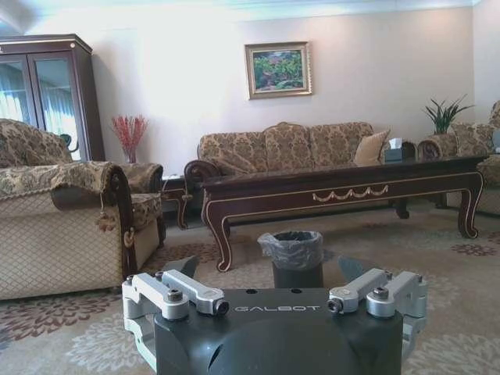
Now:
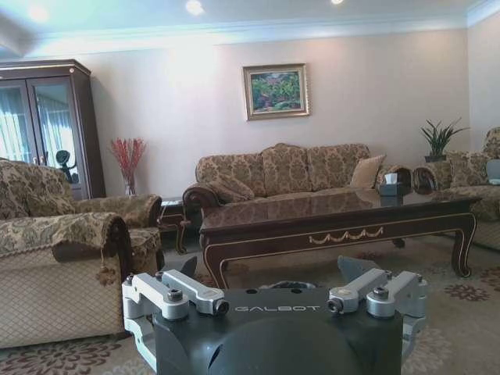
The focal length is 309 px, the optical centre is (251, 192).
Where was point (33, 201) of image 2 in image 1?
[32, 158]
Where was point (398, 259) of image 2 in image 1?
[403, 227]
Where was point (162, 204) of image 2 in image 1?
[164, 178]
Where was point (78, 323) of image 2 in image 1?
[78, 274]
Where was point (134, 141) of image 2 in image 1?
[136, 118]
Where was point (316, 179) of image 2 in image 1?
[318, 157]
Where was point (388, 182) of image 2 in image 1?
[393, 147]
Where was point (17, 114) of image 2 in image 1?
[18, 90]
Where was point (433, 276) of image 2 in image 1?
[438, 238]
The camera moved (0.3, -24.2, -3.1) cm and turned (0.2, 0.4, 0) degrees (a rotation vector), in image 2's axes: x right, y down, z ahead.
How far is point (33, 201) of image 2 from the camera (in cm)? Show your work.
Match in image 1: (32, 158)
Lens distortion: small
Without the rotation = (32, 158) rotated by (-0.2, -0.4, 0) degrees = (29, 159)
Parallax in y = 159 - 201 = -42 px
Pixels from centre = 159 - 192 = -33 px
Depth = (focal length · move down - pixels from centre · move ahead) / parallax = (309 · (-24.2) - (-33) · (-3.1)) / (-42) = (-7477.8 - 102.3) / (-42) = -7580.1 / (-42) = 180.5 cm
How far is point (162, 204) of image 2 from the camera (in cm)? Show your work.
Match in image 1: (164, 178)
Lens distortion: small
Without the rotation = (164, 178) rotated by (-0.2, -0.4, 0) degrees = (162, 179)
Parallax in y = 179 - 204 = -25 px
Pixels from centre = 179 - 192 = -13 px
Depth = (focal length · move down - pixels from centre · move ahead) / parallax = (309 · (-24.2) - (-13) · (-3.1)) / (-25) = (-7477.8 - 40.3) / (-25) = -7518.1 / (-25) = 300.7 cm
